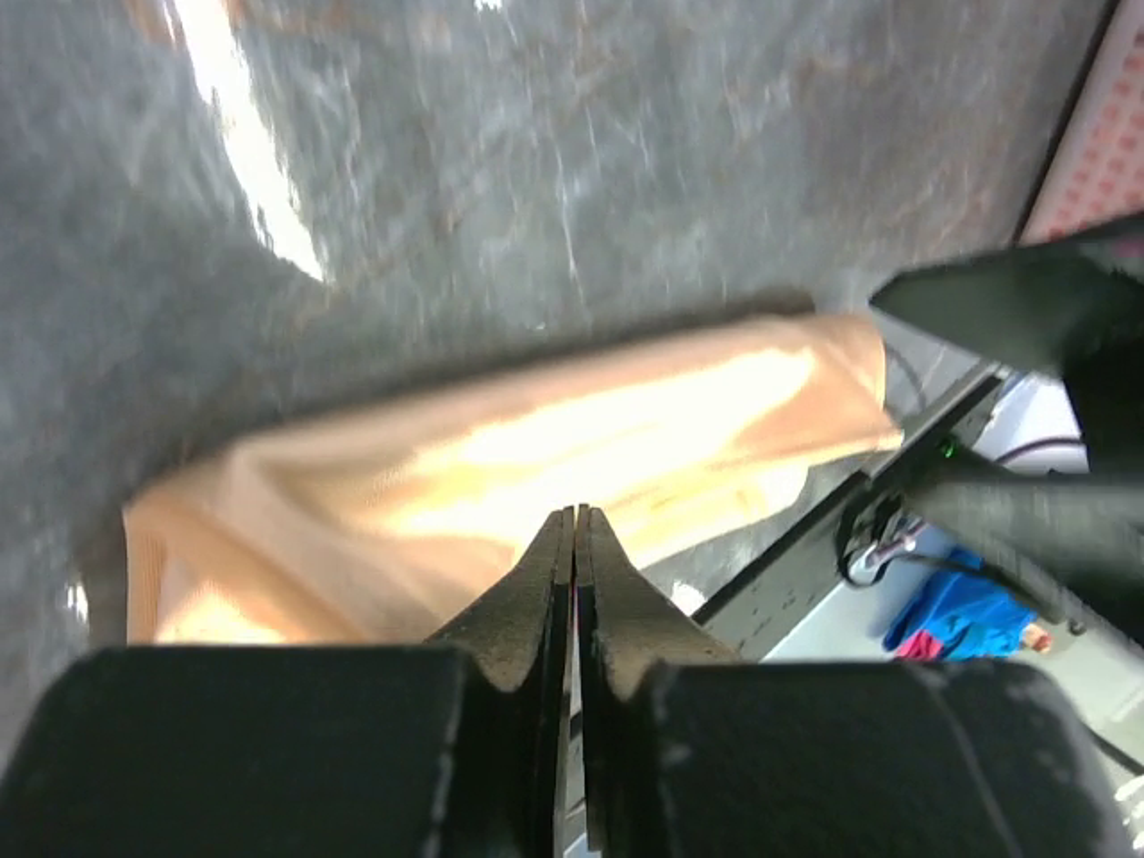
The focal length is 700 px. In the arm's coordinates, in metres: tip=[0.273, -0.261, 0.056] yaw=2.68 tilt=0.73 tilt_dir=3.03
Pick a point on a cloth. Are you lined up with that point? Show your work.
Cloth: pixel (360, 526)
Where the gripper would land if it went straight down: (489, 448)
Gap right in the image ≈ -0.034 m
Gap up in the image ≈ -0.003 m
Image right, in the arm's axes = (cos(yaw), sin(yaw)) = (cos(2.68), sin(2.68)) = (-0.895, 0.445)
Image up, in the arm's axes = (-sin(yaw), cos(yaw)) = (-0.445, -0.895)
Move = gap right × image right + gap up × image up = -0.034 × (-0.895, 0.445) + (-0.003) × (-0.445, -0.895) = (0.032, -0.012) m
New position = tip + move = (0.273, -0.261) + (0.032, -0.012) = (0.305, -0.273) m
Distance to move = √(0.032² + (-0.012)²) = 0.034 m
Lined up (within 0.02 m)? 0.034 ≥ 0.02, so no
